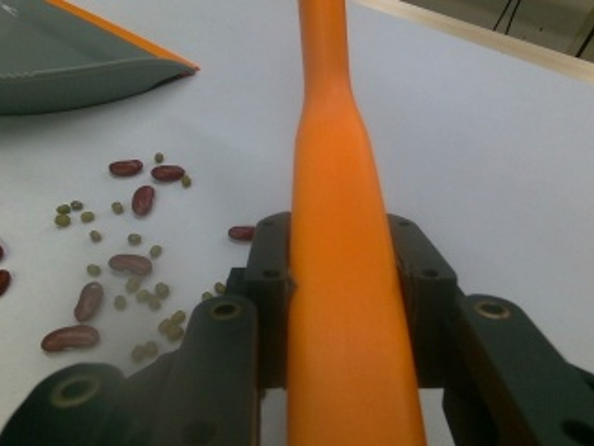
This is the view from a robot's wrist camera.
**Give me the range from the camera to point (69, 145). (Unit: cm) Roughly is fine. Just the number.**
20

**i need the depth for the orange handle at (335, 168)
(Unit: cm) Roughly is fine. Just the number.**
8

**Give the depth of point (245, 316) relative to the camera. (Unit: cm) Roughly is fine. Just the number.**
7

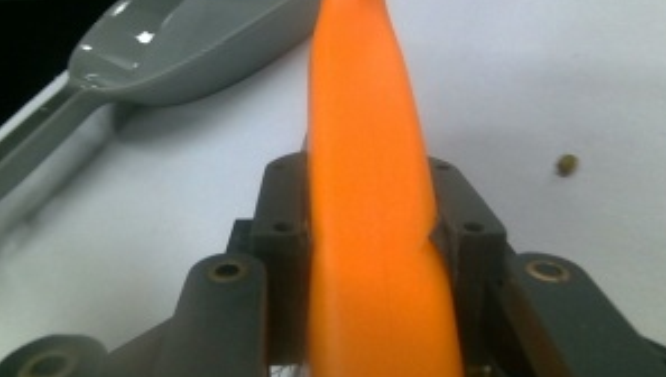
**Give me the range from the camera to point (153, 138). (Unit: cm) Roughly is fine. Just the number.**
25

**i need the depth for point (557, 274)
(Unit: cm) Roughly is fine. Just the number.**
7

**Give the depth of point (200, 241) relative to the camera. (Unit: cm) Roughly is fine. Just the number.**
19

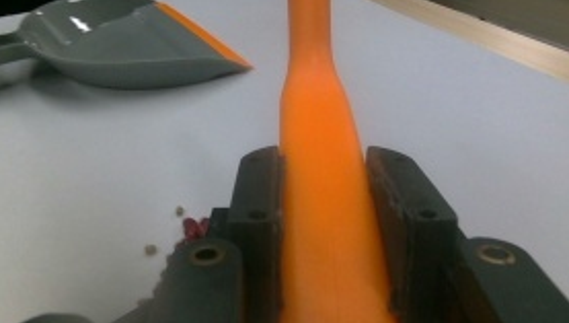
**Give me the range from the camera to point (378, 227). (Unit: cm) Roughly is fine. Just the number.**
9

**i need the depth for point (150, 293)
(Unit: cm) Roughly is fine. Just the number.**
20

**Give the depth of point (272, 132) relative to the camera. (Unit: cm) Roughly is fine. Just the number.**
29

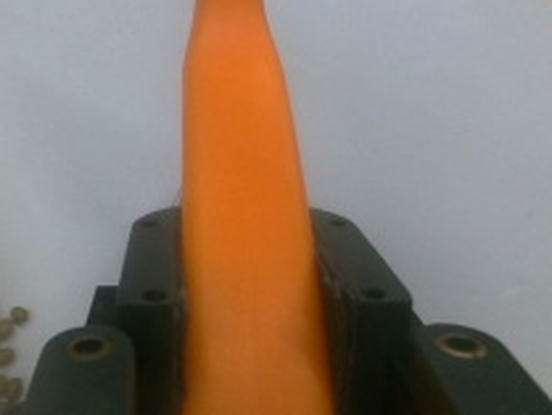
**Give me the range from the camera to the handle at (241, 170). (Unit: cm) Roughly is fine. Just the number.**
10

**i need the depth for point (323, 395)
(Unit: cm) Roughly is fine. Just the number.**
8

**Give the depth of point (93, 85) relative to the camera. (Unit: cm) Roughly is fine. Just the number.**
22

